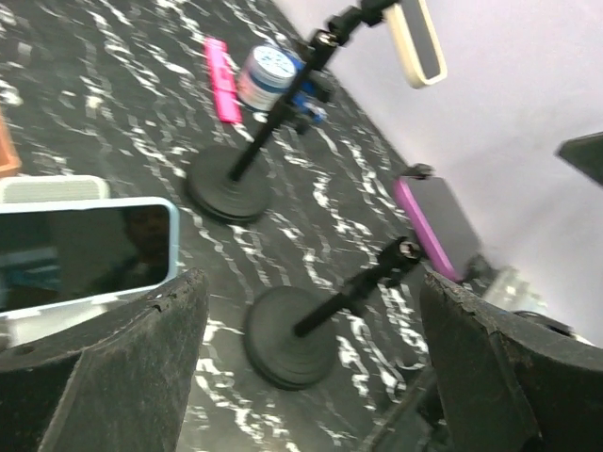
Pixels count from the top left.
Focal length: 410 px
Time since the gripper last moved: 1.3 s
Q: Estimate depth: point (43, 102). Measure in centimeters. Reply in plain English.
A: 45.2 cm, roughly.
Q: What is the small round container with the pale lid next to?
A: A bright pink strip-shaped object
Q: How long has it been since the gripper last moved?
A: 1.3 s
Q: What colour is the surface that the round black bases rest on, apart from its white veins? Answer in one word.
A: Black
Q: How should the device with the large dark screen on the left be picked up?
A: Gently, by its edges
